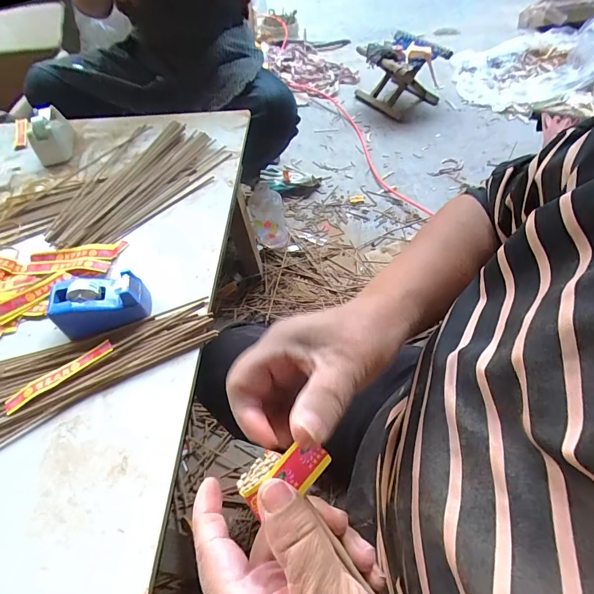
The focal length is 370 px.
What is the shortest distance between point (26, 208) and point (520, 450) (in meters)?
0.72

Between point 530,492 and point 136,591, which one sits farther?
point 136,591

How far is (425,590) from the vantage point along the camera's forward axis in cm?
16.4

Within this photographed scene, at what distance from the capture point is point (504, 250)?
0.22m

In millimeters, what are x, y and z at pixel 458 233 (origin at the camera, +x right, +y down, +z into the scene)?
(128, -51, 294)

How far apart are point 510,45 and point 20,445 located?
220.6cm

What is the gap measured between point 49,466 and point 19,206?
0.45 meters

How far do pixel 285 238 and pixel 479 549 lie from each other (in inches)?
39.50

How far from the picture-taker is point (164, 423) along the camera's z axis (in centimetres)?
37.7

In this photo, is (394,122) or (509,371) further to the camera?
(394,122)

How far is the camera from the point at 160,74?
0.96 meters

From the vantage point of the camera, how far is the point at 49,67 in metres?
0.83

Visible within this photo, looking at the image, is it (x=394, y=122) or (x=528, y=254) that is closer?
(x=528, y=254)

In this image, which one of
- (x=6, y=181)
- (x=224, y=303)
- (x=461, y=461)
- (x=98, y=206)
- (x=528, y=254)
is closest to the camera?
(x=461, y=461)

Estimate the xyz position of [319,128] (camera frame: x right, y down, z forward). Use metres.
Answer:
(0.086, -0.656, 1.441)

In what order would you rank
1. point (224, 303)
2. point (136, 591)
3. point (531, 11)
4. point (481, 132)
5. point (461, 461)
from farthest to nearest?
1. point (531, 11)
2. point (481, 132)
3. point (224, 303)
4. point (136, 591)
5. point (461, 461)

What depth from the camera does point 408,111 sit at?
1.43m

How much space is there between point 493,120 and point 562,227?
147.5 cm

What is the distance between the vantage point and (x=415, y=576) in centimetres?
17.2

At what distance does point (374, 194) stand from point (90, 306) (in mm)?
964

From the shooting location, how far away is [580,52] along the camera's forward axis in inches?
58.86

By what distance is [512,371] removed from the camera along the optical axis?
0.563 feet

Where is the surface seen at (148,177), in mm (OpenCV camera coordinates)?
(-254, -204, 634)
